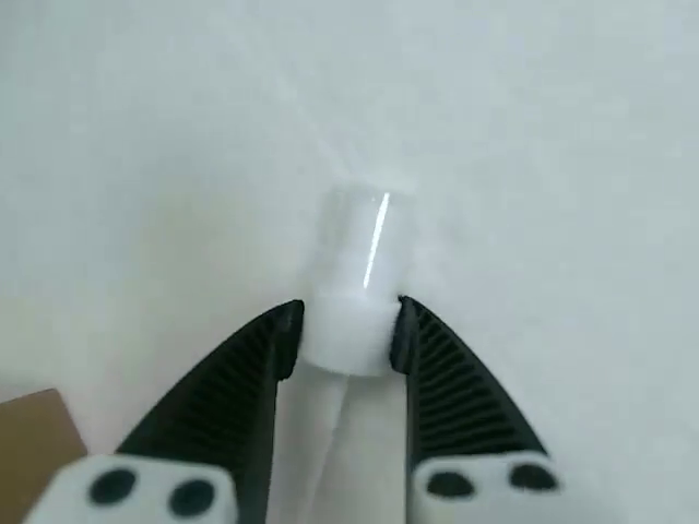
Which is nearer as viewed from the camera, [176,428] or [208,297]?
[176,428]

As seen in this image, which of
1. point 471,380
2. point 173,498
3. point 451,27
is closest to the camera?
point 173,498

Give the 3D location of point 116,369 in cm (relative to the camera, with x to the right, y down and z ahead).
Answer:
(-8.7, 3.9, 17.7)

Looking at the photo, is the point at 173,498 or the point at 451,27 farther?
the point at 451,27

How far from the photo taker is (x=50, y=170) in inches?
7.32

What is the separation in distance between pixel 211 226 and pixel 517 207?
3.84 inches

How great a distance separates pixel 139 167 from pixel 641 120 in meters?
0.157

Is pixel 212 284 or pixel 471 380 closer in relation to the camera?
pixel 471 380

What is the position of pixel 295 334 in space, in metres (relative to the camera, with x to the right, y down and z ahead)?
(-0.016, 0.018, 0.124)

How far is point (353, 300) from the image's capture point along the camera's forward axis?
0.128 meters

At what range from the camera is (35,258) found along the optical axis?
0.187 metres

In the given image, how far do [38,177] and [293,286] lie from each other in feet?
0.369

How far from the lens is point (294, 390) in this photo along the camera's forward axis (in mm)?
153

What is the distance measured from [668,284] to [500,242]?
4.2 cm

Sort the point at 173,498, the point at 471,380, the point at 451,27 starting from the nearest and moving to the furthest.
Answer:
the point at 173,498
the point at 471,380
the point at 451,27

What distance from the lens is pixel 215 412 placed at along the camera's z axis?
0.092 meters

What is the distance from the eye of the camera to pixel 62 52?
0.186 m

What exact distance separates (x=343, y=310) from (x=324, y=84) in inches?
2.84

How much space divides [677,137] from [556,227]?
0.036 m

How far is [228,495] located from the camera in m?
0.072

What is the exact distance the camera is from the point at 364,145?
0.149m

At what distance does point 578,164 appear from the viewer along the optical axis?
131 millimetres

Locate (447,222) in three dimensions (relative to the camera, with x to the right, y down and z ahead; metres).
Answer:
(0.026, -0.012, 0.142)
